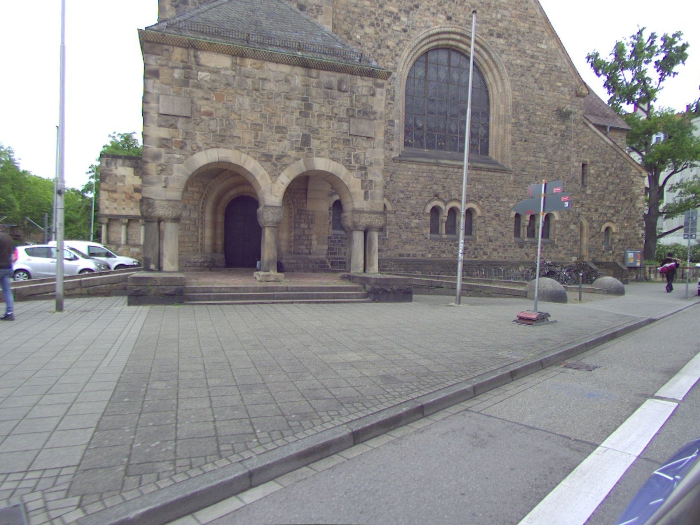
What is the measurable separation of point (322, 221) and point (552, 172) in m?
14.5

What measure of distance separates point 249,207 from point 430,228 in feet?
30.8

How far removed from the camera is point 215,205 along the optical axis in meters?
17.2

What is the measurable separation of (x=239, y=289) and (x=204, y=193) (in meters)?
7.23

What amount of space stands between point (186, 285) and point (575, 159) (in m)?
23.6

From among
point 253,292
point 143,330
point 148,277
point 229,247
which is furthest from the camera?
point 229,247

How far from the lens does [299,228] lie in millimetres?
18063

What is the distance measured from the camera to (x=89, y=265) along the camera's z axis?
17226mm

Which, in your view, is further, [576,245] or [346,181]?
[576,245]

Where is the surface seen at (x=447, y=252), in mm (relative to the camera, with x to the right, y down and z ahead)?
(4942, -517, 22709)

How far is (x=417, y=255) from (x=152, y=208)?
1402 centimetres

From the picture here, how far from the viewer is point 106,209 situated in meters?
24.4

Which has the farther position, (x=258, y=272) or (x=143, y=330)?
(x=258, y=272)

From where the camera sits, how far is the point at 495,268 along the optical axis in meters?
23.7

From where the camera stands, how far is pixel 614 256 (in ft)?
93.4

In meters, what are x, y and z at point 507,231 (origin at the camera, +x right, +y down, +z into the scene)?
(8.46, -1.63, 24.09)

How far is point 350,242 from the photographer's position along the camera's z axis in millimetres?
13813

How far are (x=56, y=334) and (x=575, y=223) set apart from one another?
1036 inches

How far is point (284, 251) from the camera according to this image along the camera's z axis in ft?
58.8

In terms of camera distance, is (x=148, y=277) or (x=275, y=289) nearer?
(x=148, y=277)

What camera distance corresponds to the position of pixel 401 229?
21770mm

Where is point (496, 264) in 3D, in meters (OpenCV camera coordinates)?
(7.87, 0.11, 24.08)

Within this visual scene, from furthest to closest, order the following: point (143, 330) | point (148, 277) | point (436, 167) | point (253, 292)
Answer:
point (436, 167) → point (253, 292) → point (148, 277) → point (143, 330)
